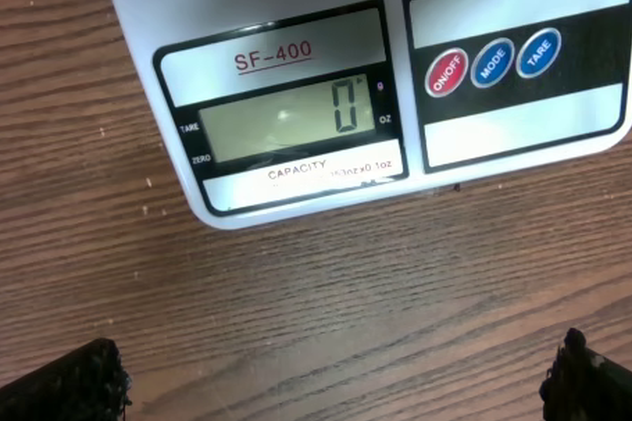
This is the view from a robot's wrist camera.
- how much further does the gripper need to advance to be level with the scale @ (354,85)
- 68 millimetres or so.
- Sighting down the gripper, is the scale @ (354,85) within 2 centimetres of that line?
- no
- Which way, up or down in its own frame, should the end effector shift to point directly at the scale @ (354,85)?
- You'd move up.
